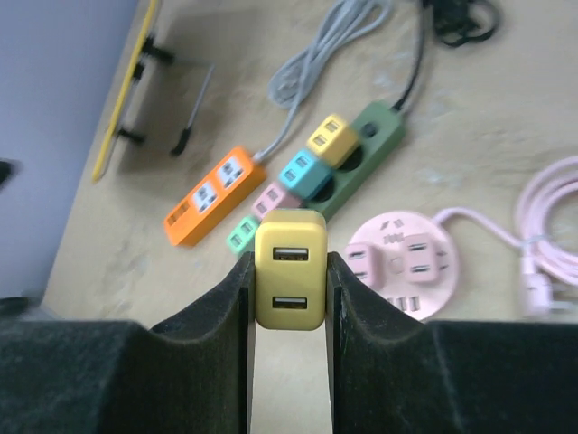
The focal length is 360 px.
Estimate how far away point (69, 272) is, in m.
0.634
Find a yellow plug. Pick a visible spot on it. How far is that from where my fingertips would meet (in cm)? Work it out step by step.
Where the fingertips would meet: at (292, 259), depth: about 15.0 cm
Yellow plug: at (292, 235), depth: about 12.8 cm
Forward = object depth - fingertip depth = 12.8 - 15.0 = -2.2 cm
Right of the fingertips: about 0.0 cm
Down from the fingertips: about -1.1 cm
Total distance = sqrt(forward^2 + right^2 + down^2) = sqrt((-2.2)^2 + 0.0^2 + (-1.1)^2) = 2.5 cm
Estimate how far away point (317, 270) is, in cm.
12.6
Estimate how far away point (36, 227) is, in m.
0.651
